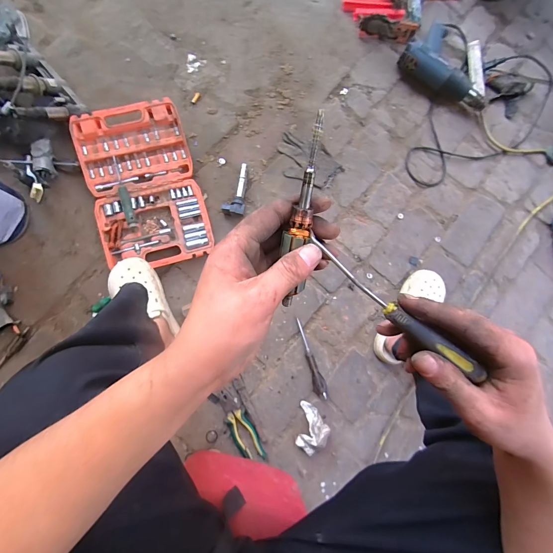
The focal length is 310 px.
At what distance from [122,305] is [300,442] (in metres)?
0.528

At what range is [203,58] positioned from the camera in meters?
0.826

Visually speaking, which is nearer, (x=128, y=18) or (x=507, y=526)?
(x=507, y=526)

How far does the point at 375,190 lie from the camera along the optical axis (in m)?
0.834

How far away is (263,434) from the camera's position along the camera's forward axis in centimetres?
72.9

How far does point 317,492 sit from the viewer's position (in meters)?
0.738

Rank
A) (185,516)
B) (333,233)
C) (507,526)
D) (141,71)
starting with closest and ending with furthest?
(333,233) < (507,526) < (185,516) < (141,71)

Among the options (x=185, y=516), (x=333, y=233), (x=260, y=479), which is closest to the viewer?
(x=333, y=233)

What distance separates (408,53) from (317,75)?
25.7 cm

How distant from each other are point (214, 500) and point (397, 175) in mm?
863

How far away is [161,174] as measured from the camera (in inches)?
29.27

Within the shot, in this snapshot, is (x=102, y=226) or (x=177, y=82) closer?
(x=102, y=226)

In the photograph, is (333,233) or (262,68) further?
(262,68)

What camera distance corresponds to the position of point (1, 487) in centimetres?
19.7

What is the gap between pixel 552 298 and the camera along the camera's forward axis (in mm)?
867

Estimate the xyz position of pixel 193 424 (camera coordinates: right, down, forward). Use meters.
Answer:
(-0.196, 0.349, 0.719)

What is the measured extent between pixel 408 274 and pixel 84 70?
988mm

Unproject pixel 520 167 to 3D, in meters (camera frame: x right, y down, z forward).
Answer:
(0.722, -0.323, 0.906)

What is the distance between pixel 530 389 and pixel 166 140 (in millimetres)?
806

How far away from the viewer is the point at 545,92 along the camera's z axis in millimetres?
938

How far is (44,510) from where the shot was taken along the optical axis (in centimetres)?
19.3

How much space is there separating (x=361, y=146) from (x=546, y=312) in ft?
2.280

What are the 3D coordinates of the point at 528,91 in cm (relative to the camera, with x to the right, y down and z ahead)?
(76.9, -56.5, 93.4)
